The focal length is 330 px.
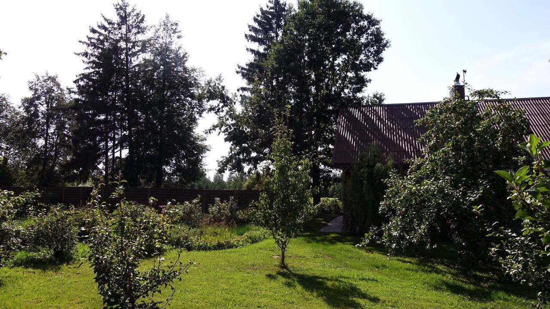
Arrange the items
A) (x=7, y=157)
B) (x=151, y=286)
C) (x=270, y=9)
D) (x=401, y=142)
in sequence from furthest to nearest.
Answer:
(x=7, y=157) → (x=270, y=9) → (x=401, y=142) → (x=151, y=286)

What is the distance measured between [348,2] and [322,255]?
19720 mm

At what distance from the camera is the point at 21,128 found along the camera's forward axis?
32500 mm

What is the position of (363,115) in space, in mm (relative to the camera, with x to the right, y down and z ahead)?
(4930, -2195, 18609)

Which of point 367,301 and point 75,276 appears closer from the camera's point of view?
point 367,301

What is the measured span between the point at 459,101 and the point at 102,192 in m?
20.7

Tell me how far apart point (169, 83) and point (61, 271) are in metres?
24.0

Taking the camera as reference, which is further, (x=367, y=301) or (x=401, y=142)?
(x=401, y=142)

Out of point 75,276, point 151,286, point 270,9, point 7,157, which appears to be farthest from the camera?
point 7,157

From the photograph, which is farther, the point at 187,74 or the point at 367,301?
the point at 187,74

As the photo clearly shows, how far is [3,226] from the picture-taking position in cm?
640

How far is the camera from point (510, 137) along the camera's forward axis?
702cm

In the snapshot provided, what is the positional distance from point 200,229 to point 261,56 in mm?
16990

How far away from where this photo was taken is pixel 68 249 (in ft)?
30.5

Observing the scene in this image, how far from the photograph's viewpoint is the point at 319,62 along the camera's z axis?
73.1ft

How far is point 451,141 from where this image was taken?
7168 millimetres

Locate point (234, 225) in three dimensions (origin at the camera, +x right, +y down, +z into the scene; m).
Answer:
(-1.85, 3.24, 15.16)

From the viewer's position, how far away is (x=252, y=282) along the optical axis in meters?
7.11

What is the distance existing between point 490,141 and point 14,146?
4069 cm

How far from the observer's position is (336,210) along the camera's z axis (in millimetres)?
23969

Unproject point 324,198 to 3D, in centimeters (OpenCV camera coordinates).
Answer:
(414, 364, 2780)

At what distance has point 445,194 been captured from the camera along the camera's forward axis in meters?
6.31

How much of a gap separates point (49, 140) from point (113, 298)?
35277mm
